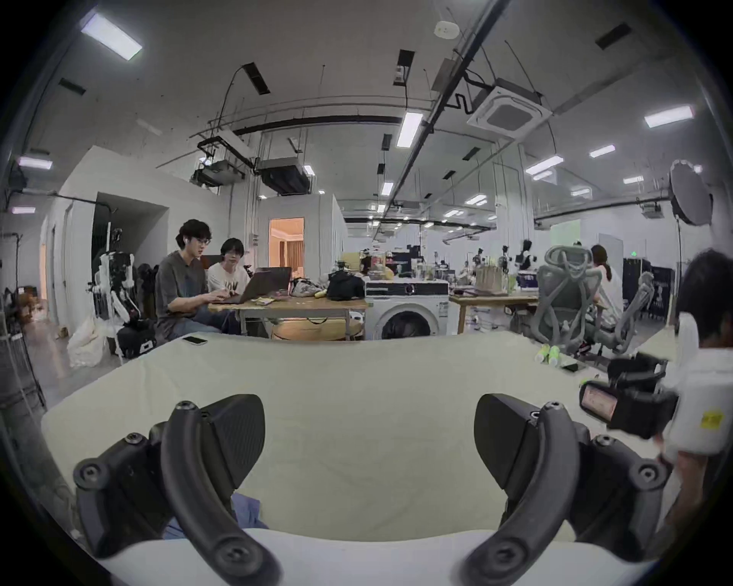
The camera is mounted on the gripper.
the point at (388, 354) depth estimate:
88 cm
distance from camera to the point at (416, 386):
62 cm
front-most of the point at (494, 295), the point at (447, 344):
the point at (447, 344)
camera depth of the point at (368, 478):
30 cm
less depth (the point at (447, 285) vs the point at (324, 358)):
the point at (324, 358)
